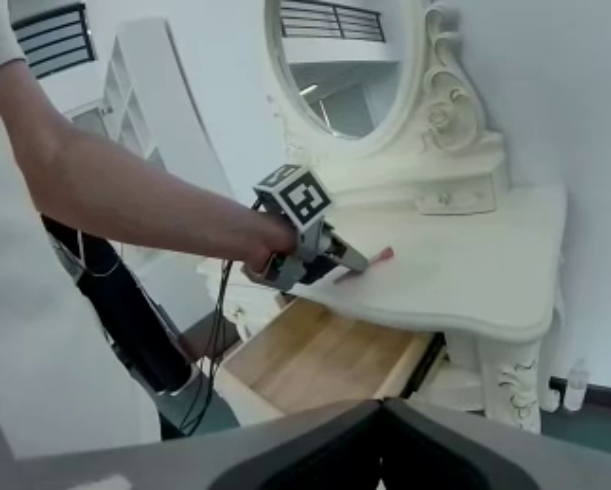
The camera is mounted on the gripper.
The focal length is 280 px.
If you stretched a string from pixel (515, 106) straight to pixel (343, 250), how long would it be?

Approximately 48.2 centimetres

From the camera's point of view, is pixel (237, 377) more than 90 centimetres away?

No

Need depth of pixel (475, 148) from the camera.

Approximately 53.7 centimetres

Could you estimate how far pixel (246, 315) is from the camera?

Approximately 77.4 centimetres

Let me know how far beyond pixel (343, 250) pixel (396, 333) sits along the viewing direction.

Approximately 7.6 centimetres

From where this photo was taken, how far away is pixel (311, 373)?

Approximately 50.3 centimetres

